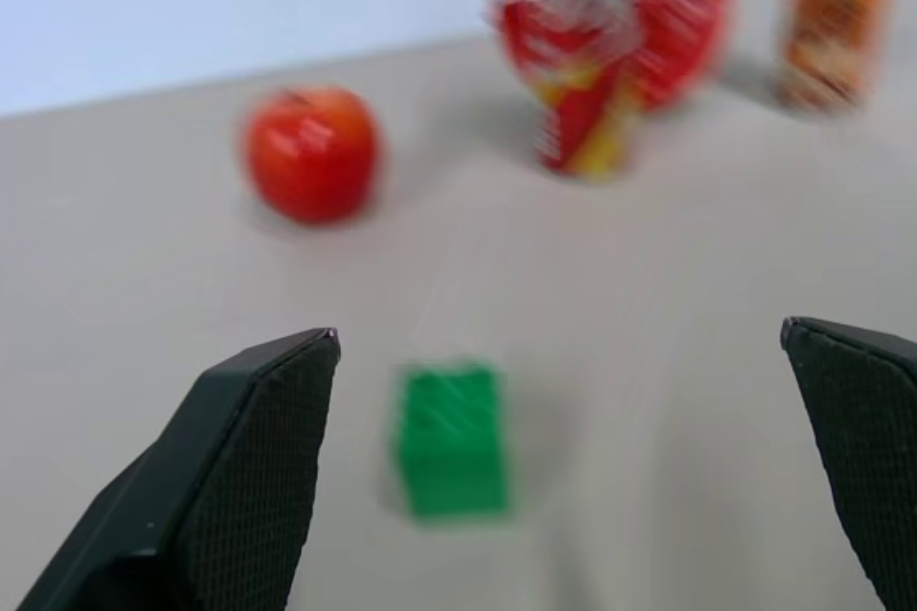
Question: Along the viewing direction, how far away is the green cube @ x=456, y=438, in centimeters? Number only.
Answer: 18.4

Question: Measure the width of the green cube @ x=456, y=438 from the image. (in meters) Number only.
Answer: 0.032

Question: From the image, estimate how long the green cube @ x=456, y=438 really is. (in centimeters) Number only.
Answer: 4.9

